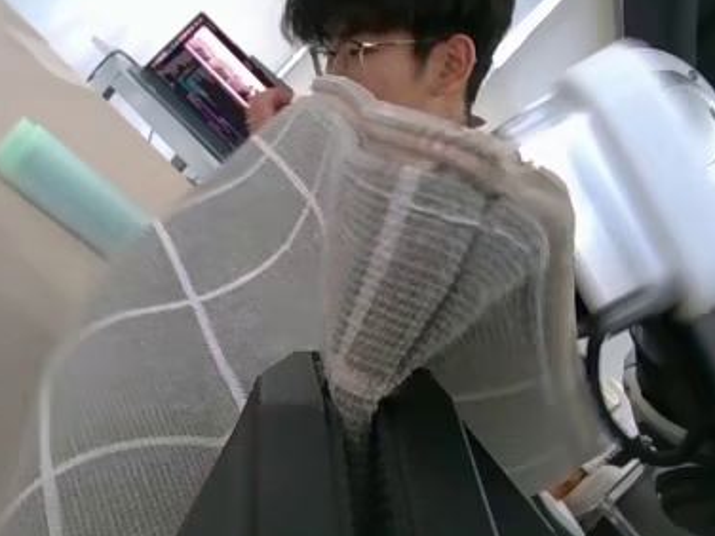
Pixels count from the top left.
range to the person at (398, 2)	866 millimeters.
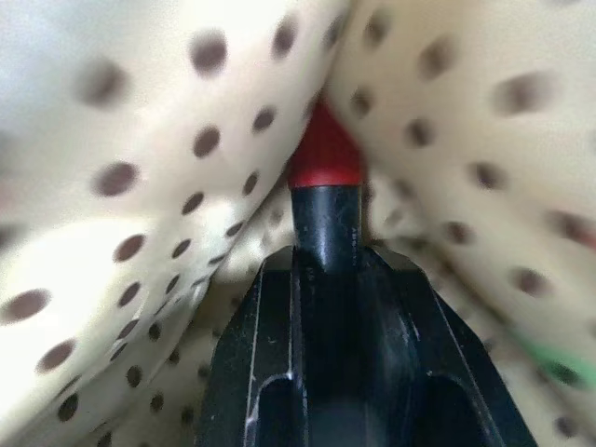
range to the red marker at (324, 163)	80 millimeters.
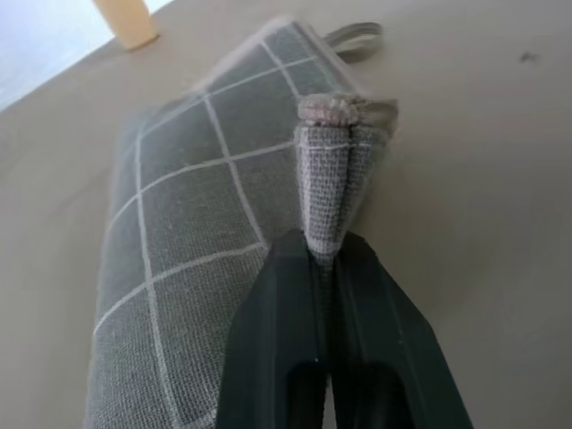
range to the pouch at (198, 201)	130 millimeters.
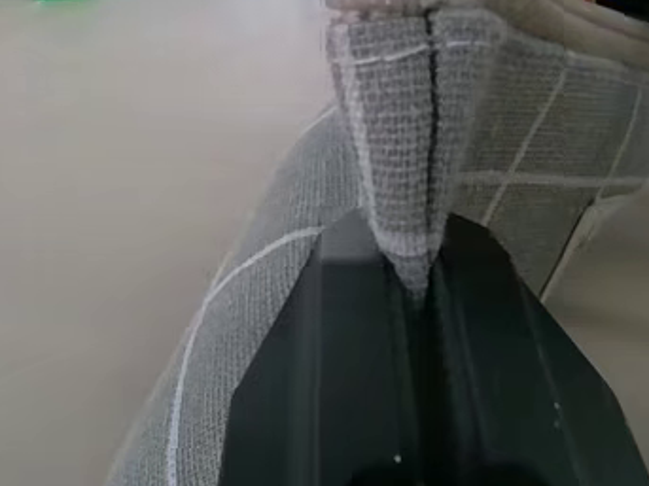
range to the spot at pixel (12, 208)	261 millimeters.
